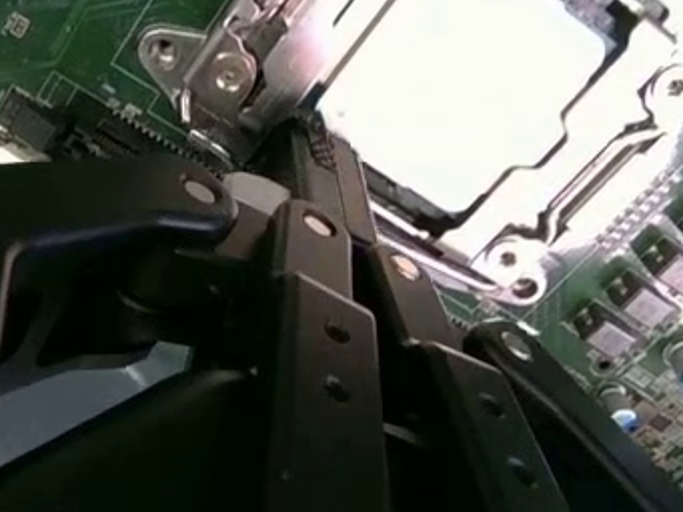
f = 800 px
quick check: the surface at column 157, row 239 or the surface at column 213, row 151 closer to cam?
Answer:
the surface at column 157, row 239
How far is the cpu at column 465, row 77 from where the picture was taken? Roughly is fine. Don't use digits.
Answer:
six inches
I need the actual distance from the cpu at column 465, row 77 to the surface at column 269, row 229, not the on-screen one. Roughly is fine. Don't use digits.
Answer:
two inches
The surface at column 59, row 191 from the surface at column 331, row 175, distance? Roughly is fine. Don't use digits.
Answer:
two inches
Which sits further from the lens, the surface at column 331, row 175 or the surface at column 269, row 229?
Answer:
the surface at column 331, row 175
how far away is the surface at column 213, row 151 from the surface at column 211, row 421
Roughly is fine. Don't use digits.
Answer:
three inches
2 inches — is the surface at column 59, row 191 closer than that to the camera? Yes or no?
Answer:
no
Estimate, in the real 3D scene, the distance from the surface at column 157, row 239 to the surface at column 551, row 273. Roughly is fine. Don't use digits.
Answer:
four inches
